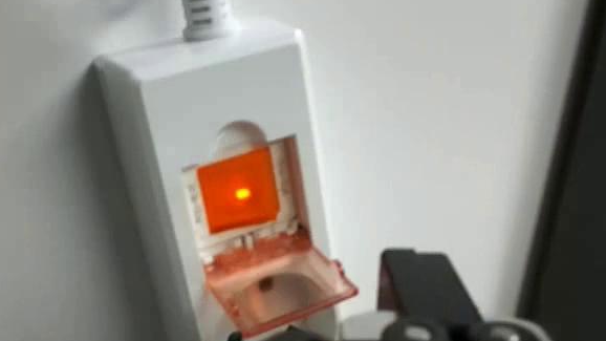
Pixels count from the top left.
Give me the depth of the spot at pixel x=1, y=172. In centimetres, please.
21.8 cm.
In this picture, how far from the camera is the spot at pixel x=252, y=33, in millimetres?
Estimated at 221 mm.
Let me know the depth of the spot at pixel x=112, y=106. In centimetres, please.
Its depth is about 22.2 cm.
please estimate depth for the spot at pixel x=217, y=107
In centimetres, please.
20.9 cm.
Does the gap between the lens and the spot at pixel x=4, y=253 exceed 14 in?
Nope
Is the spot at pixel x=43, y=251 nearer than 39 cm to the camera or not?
Yep
